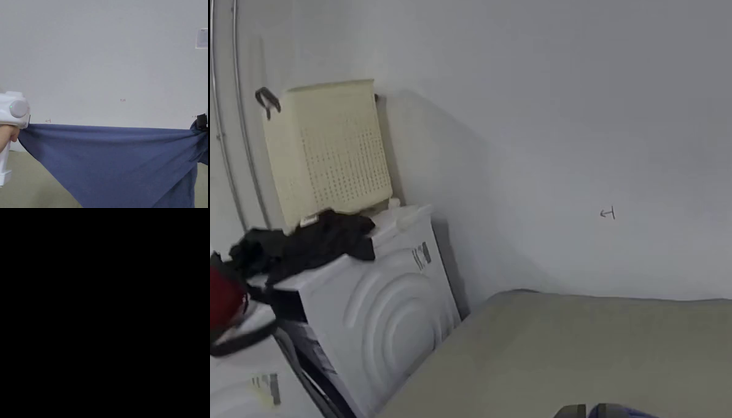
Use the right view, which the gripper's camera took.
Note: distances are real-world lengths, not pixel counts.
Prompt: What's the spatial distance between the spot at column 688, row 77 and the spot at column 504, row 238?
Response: 81.3 centimetres

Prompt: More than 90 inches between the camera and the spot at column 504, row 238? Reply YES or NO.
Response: NO

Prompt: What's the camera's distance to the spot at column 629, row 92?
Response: 87.9 centimetres

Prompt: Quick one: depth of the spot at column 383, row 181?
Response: 135.4 centimetres

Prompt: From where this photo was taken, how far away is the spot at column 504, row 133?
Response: 114.0 centimetres

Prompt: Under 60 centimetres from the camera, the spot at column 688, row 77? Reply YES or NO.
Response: NO

